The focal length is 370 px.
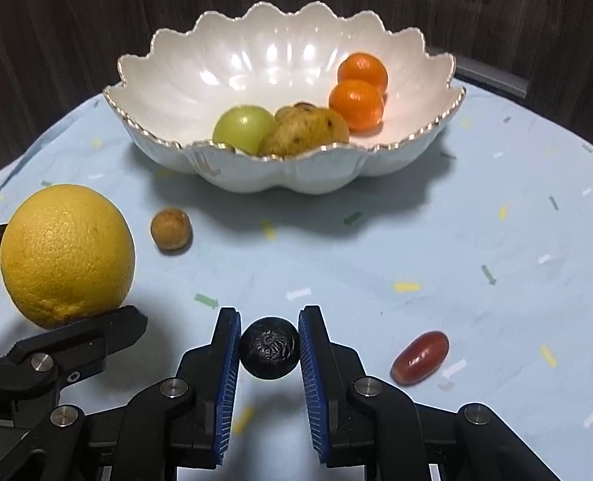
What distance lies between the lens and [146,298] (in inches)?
7.80

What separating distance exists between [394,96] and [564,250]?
0.645 ft

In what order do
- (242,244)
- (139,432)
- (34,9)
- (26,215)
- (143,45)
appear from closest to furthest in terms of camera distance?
(139,432) → (26,215) → (242,244) → (34,9) → (143,45)

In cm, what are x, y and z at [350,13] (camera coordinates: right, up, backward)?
(11.1, 42.7, -59.1)

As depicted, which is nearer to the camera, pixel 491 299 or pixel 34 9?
pixel 491 299

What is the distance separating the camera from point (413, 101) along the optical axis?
0.287m

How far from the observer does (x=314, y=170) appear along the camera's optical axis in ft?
0.618

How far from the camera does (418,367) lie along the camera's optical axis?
0.530 ft

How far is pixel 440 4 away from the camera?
1.622ft

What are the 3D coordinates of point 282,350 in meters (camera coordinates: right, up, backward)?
(-0.004, -0.035, -0.112)

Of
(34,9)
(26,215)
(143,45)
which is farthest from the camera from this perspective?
(143,45)

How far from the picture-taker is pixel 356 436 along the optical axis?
0.069 meters

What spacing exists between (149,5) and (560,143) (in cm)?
99.3

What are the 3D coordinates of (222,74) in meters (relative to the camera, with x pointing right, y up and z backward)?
(-0.074, 0.170, -0.341)

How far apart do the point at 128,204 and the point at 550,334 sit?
0.968 ft

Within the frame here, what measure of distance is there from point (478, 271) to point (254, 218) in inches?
5.84

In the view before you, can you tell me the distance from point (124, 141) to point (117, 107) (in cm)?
7.5

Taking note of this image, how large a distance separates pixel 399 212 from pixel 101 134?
270mm

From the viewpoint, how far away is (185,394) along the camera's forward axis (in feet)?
0.249

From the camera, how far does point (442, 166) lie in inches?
10.74

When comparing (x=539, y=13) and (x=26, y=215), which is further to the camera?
(x=539, y=13)

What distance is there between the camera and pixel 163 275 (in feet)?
0.687

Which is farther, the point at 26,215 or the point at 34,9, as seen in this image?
the point at 34,9
